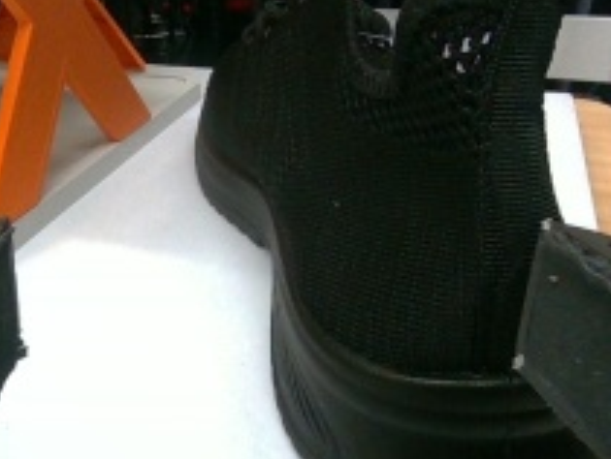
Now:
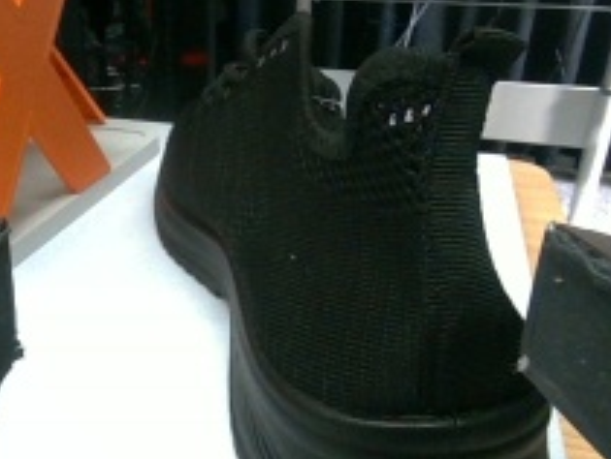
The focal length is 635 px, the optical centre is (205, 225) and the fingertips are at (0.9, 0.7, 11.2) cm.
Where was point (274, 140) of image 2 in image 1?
[318, 80]
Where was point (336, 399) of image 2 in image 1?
[382, 355]
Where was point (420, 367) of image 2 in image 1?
[473, 322]
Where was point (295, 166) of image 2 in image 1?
[339, 108]
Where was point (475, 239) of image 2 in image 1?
[539, 183]
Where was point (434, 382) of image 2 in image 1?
[488, 338]
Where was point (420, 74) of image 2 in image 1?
out of view
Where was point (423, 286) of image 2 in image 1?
[478, 234]
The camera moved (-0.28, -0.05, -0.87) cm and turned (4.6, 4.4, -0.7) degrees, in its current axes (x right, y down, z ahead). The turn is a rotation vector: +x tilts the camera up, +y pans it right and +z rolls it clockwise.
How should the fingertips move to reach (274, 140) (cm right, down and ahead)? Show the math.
Same point in image 1: (318, 80)
Lens distortion: small
With the camera's turn undone = (318, 80) rotated by (-4.6, -4.4, 0.7) degrees = (268, 135)
Shift in x = 268 - 274 = -6 px, too small to triangulate
Depth ≈ 20.6 cm
Right of the camera = (x - centre x) × depth / focal length = (274 - 205) × 20.6 / 635 = 2.2 cm
Down from the camera = (y - centre y) × depth / focal length = (140 - 225) × 20.6 / 635 = -2.8 cm
From the fingertips = (right, down, depth) - fingertips = (2.2, -2.8, 20.6) - (0.9, 0.7, 11.2) = (1.3, -3.5, 9.4) cm
If I closed now, would that point be between the fingertips? no
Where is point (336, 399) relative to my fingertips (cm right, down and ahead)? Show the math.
Same point in image 1: (382, 355)
Lens distortion: small
With the camera's turn undone = (382, 355) rotated by (-4.6, -4.4, 0.7) degrees = (331, 408)
Shift in y = 408 - 399 = 9 px, too small to triangulate
Depth ≈ 15.0 cm
Right of the camera = (x - centre x) × depth / focal length = (336 - 205) × 15.0 / 635 = 3.1 cm
Down from the camera = (y - centre y) × depth / focal length = (399 - 225) × 15.0 / 635 = 4.1 cm
From the fingertips = (right, down, depth) - fingertips = (3.1, 4.1, 15.0) - (0.9, 0.7, 11.2) = (2.2, 3.4, 3.8) cm
If I closed now, would that point be between the fingertips? no
